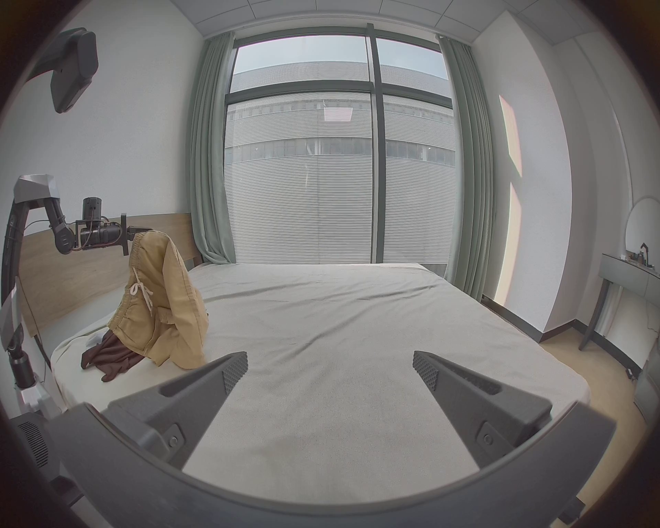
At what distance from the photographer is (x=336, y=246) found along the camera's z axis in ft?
5.282

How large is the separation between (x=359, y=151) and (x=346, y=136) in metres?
0.178

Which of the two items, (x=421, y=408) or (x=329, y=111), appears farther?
(x=329, y=111)

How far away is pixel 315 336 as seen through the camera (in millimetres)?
569

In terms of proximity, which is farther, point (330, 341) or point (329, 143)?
point (329, 143)

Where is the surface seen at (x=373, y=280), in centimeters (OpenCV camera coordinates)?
(27.6, 9.7, 109.4)

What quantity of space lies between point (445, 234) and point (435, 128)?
1.004 m

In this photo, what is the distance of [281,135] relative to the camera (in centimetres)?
135.5

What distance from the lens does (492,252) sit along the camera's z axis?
1.325 meters

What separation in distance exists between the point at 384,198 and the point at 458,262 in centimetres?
88.4

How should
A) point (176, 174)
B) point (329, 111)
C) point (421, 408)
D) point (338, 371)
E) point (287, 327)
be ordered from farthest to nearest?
point (329, 111) > point (176, 174) > point (287, 327) > point (338, 371) > point (421, 408)

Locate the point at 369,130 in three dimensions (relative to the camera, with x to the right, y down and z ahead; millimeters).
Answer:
(360, -1215, 1357)

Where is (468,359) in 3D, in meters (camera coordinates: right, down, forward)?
(0.404, 0.276, 0.398)

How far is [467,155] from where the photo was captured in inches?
45.60

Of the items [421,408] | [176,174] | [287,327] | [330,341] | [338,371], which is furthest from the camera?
[176,174]

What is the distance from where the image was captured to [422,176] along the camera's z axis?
134.3cm

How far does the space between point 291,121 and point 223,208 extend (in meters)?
0.985

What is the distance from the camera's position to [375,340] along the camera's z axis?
0.545 metres

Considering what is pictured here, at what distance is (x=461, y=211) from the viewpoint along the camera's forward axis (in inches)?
51.01

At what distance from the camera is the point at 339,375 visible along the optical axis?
410 mm

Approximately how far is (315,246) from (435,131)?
157.0 cm

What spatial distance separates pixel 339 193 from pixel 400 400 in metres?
1.502

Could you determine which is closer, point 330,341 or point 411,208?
point 330,341
